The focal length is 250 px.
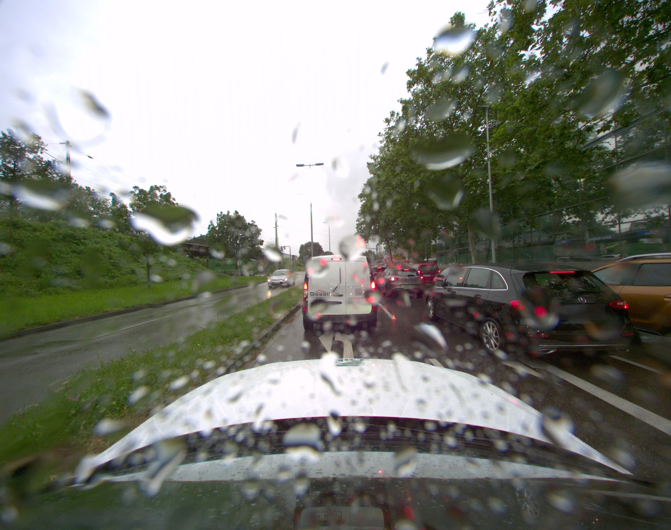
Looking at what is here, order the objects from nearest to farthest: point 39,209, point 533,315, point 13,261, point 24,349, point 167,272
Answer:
1. point 533,315
2. point 24,349
3. point 13,261
4. point 167,272
5. point 39,209

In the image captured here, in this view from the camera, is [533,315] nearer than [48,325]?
Yes

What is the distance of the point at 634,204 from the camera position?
71.9 ft

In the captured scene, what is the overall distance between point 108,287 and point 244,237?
15.5 m

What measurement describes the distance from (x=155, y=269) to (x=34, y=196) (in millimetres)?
10250

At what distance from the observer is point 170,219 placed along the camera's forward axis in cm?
1924

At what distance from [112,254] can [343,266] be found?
26.8 metres

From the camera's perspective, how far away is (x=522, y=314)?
12.0 ft

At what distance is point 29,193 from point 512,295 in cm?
2559

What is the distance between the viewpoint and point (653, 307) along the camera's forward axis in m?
4.22

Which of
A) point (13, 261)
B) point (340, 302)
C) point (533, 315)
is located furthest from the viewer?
point (13, 261)

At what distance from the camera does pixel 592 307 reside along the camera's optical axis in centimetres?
355

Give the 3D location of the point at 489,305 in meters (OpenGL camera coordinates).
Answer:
(2.49, -0.70, -4.19)

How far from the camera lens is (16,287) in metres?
13.2

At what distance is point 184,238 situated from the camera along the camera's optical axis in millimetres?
20723

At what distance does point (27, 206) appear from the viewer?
169 feet

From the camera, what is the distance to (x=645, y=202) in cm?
2318

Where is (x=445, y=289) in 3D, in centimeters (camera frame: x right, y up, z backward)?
(246, -60, -584)

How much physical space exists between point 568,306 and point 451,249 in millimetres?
42201

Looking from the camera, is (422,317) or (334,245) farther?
(422,317)

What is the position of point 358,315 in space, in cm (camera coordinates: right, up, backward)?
(40, -113, -550)

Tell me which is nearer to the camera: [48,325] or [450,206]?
[48,325]

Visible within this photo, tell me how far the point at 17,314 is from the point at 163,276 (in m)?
15.6
